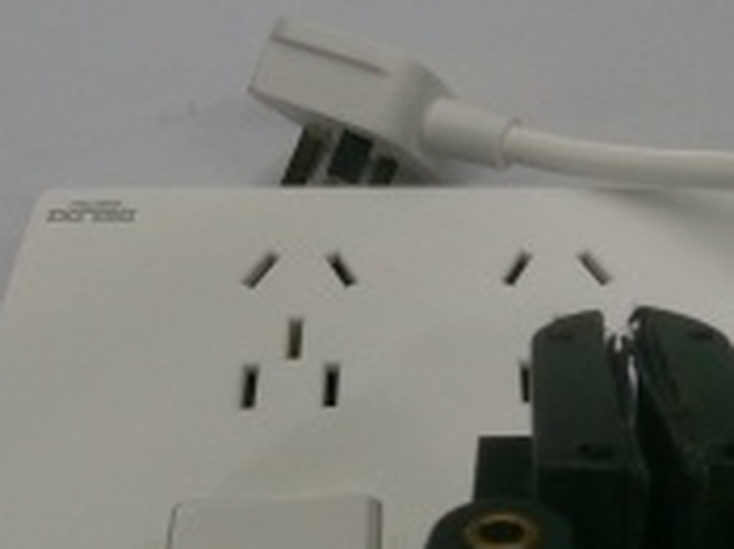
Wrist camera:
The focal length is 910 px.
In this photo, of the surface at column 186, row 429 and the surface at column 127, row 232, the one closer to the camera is the surface at column 186, row 429.
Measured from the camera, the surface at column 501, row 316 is 0.15 m away.
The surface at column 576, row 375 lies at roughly 0.09 m from the camera.
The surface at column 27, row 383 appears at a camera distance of 0.15 m.
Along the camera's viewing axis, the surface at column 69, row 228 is 0.17 m out.
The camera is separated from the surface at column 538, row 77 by 0.23 m.
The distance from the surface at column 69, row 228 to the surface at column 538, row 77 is 0.12 m.
